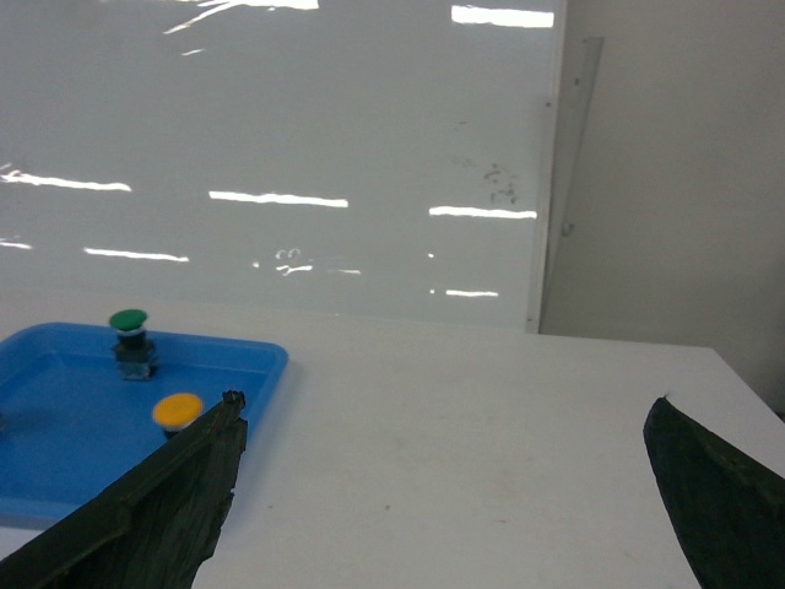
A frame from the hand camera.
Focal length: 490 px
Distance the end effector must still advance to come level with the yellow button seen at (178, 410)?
about 0.232 m
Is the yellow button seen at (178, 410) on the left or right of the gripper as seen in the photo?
left
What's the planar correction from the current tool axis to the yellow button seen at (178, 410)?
left 0.200 m, then down 0.216 m
